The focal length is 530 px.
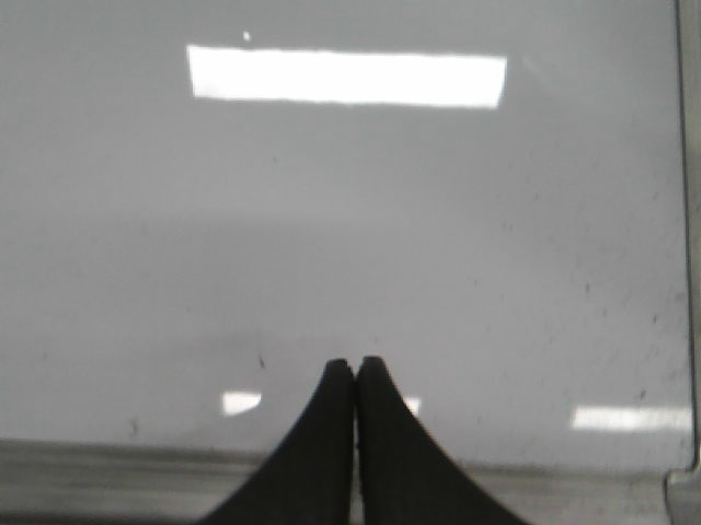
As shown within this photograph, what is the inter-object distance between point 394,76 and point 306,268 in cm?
7.1

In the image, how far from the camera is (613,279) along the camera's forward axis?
0.592 feet

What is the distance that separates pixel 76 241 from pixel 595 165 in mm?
170

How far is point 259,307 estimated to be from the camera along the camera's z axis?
0.169 meters

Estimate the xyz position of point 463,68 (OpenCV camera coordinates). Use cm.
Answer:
(3.7, -6.2, 18.2)

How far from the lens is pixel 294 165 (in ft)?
0.569

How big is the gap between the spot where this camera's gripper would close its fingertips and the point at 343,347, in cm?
5.4

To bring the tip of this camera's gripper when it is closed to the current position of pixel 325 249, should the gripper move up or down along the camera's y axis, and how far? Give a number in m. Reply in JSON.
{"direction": "up", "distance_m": 0.032}

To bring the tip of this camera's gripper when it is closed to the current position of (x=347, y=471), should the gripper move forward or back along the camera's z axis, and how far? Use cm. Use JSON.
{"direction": "back", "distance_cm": 4.2}

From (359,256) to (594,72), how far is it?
104mm

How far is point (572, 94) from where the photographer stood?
185 mm

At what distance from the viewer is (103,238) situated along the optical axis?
6.53 inches

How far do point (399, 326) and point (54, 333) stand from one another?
10.5cm

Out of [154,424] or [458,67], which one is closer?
[154,424]

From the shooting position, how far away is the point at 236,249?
169 millimetres

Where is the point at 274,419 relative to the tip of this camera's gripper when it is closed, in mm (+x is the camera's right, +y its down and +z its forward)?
(-25, 20, 48)

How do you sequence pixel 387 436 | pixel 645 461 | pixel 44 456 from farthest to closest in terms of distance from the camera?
1. pixel 645 461
2. pixel 44 456
3. pixel 387 436

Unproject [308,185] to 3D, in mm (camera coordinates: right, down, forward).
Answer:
(-15, -21, 173)

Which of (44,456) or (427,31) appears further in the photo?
(427,31)

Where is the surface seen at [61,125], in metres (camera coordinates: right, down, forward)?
(-0.091, -0.039, 0.168)

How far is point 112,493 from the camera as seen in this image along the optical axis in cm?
15.5

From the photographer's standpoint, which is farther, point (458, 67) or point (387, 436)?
point (458, 67)

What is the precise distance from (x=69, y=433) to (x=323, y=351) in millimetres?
77

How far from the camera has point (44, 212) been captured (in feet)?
0.541

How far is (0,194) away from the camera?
164mm

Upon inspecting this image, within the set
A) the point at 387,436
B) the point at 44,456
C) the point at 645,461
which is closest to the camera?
the point at 387,436
